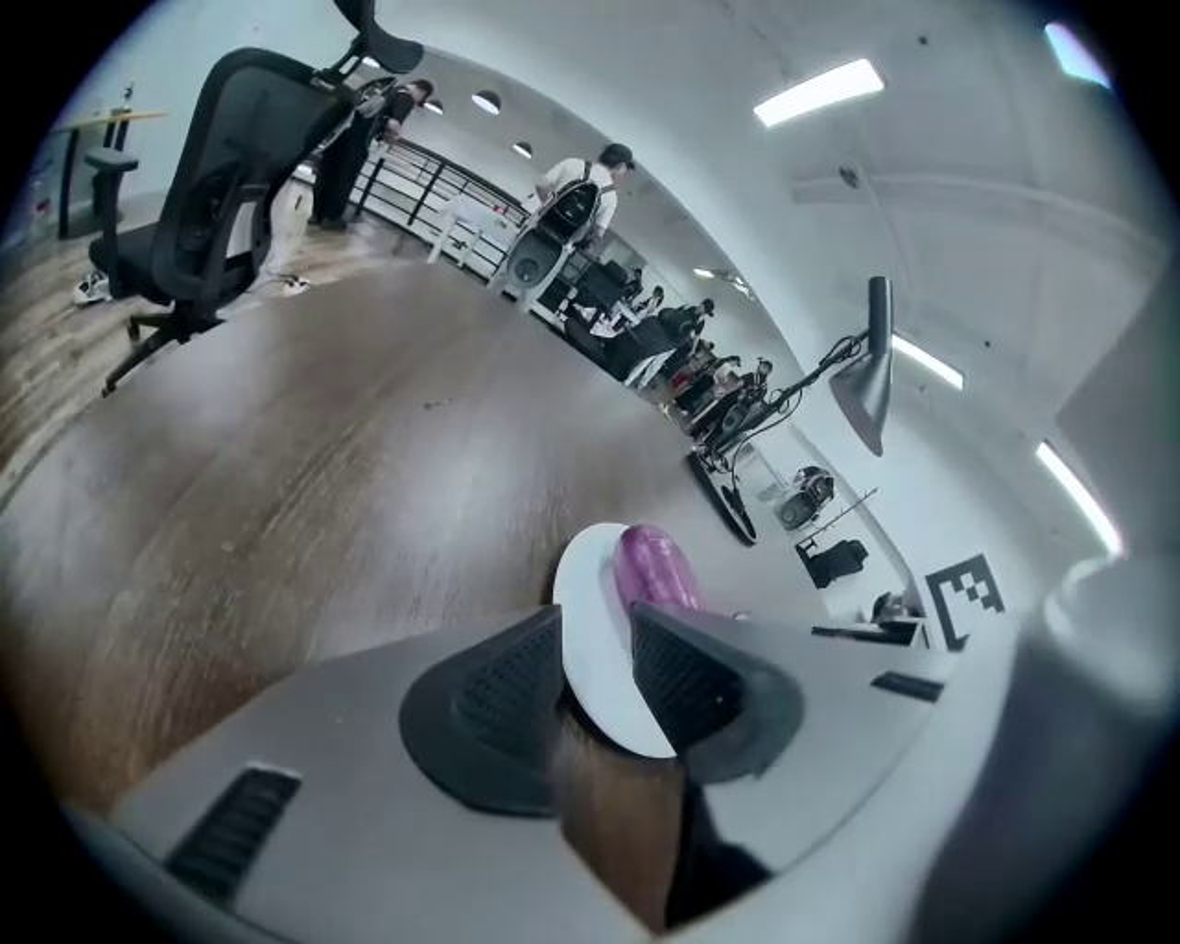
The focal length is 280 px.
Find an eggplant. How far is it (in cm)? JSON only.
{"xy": [657, 565], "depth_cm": 16.1}
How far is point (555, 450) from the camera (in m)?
0.25
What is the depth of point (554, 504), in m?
0.20
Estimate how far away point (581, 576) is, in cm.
16.6
